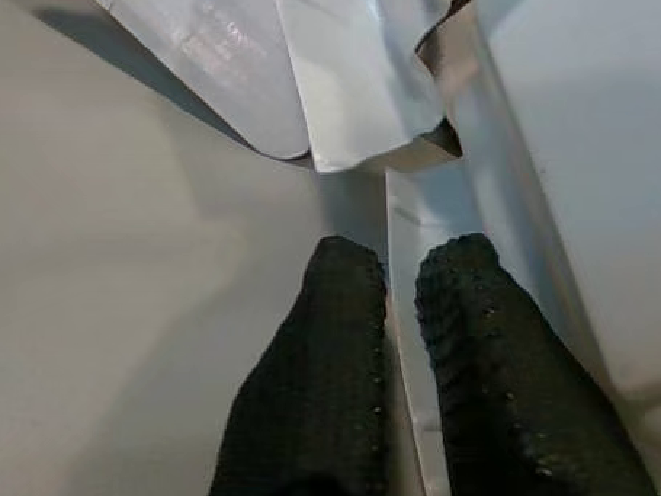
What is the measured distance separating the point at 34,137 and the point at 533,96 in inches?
3.50

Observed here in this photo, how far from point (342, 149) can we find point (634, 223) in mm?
71

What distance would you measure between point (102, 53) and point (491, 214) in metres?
0.091

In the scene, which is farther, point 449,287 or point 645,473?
point 449,287

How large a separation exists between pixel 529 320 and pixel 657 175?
23mm

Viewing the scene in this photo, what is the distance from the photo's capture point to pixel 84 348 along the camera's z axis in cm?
9.0

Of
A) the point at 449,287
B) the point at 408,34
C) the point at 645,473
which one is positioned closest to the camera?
the point at 645,473

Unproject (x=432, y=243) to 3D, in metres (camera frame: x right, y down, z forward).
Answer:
(0.020, -0.001, 0.116)

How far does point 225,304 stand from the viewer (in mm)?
100

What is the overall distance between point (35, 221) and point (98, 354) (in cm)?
2.7

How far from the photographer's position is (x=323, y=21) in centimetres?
12.7

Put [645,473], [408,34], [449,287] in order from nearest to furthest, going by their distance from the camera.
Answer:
[645,473]
[449,287]
[408,34]

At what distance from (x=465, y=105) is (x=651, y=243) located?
0.054 meters

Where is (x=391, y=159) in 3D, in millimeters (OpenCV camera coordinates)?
(14, -20, 129)

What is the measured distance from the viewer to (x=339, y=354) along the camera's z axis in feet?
0.226

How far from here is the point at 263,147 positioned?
4.97 inches

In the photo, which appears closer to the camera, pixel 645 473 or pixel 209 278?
pixel 645 473

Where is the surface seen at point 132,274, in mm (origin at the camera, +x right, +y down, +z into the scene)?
(-33, 4, 100)

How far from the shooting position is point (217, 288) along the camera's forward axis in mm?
102

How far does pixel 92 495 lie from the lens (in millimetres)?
79

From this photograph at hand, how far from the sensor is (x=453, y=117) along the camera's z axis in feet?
0.378

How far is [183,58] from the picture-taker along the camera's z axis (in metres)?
0.123

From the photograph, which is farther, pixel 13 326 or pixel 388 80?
pixel 388 80
